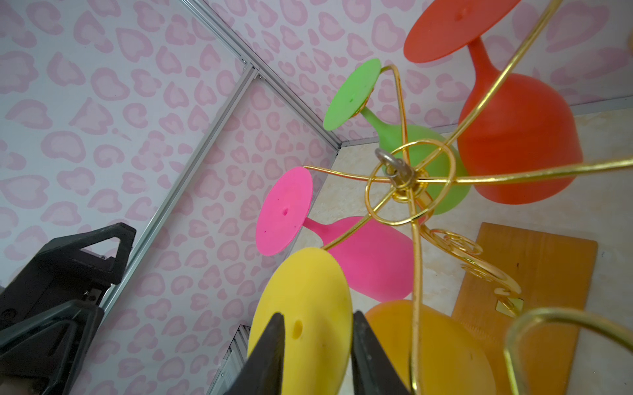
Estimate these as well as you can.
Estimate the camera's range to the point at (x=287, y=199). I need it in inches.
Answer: approx. 7.5 inches
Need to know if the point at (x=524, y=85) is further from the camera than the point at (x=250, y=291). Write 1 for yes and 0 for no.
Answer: 0
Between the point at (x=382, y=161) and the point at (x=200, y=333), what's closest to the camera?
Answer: the point at (x=382, y=161)
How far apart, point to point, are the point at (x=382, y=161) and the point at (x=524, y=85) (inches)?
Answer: approx. 5.3 inches
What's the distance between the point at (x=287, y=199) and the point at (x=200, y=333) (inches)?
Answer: approx. 29.5 inches
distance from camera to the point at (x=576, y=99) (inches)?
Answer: approx. 14.7 inches
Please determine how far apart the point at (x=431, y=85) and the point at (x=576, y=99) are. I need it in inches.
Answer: approx. 9.0 inches
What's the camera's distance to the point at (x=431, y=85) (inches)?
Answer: approx. 19.1 inches
